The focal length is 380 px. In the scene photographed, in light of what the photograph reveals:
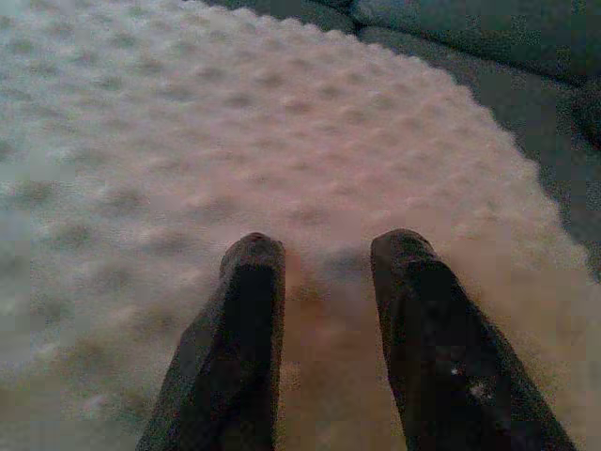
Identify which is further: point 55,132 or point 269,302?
point 55,132

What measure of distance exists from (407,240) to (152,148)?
0.09 m

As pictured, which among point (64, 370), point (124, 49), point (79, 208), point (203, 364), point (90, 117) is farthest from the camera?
point (124, 49)

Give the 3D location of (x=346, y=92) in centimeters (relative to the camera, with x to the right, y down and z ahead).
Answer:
(2.3, -6.3, 18.7)

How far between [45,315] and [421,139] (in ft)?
0.51

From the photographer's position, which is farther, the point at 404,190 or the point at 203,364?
the point at 404,190

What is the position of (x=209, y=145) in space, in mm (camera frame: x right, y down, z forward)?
(-32, -27, 134)

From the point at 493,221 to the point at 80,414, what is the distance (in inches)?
5.56

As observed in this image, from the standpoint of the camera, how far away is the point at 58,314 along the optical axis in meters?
0.09

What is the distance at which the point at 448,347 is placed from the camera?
6.0cm

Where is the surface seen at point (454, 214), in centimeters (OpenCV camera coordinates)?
(5.7, -0.2, 14.0)

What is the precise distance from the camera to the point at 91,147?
119 millimetres

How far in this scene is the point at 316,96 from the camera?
17.8 centimetres

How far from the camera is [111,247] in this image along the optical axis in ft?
0.33

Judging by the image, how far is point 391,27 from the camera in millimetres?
395

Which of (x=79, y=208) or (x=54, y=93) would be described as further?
(x=54, y=93)

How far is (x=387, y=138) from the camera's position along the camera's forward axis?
6.63 inches

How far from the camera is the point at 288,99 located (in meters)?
0.17

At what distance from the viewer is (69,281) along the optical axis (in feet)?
0.31

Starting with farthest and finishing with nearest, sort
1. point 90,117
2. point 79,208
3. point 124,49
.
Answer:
point 124,49 > point 90,117 > point 79,208

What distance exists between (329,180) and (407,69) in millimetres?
131

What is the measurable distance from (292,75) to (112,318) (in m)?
0.14

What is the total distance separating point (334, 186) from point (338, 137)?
0.111 ft
